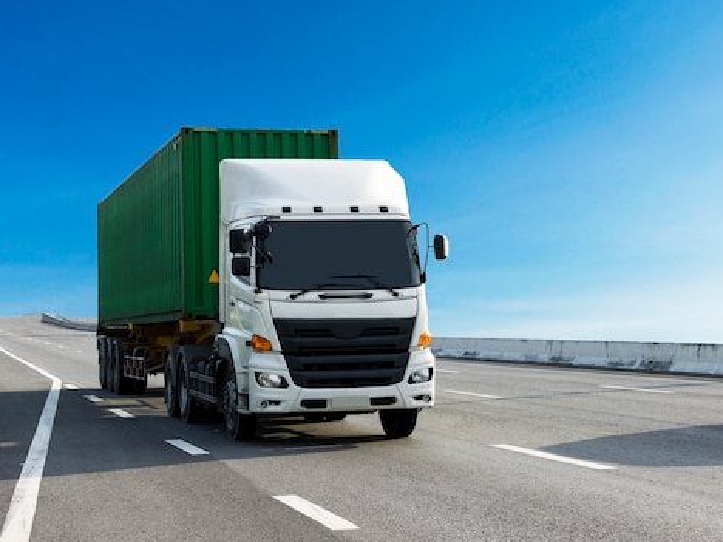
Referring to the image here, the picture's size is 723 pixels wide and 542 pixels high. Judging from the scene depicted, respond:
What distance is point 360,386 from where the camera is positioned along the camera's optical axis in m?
11.8

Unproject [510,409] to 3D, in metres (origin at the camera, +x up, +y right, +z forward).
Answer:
(-2.16, 2.32, 16.55)

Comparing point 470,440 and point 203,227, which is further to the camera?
point 203,227

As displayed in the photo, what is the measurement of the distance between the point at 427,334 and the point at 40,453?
4523 mm

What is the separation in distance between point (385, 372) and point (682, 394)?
971cm

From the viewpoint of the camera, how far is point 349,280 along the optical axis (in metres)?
11.9

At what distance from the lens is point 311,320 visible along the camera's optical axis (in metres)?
11.7

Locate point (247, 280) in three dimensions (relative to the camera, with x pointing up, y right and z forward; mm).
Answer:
(-107, -1303, 12321)

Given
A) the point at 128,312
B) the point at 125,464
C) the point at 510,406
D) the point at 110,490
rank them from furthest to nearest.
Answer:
the point at 128,312 > the point at 510,406 > the point at 125,464 > the point at 110,490

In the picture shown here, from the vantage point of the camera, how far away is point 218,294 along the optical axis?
46.6ft

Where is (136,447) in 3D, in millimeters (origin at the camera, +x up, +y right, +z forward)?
(-2052, -2618, 12546)

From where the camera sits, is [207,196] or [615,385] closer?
[207,196]

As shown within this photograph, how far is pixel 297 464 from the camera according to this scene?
1065cm

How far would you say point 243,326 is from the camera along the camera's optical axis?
12.4 meters

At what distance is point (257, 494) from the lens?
8737mm

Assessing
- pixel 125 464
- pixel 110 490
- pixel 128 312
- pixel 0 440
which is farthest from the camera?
pixel 128 312

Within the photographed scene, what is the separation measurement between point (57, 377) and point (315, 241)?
18.7 meters

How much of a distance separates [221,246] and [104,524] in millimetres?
6580

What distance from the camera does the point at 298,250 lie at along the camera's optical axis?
12.2 m

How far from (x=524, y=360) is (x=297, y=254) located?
962 inches

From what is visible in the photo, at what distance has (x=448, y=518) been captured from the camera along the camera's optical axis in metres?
7.49

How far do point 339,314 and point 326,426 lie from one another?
3.18 metres

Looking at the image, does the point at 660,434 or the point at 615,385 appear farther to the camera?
the point at 615,385
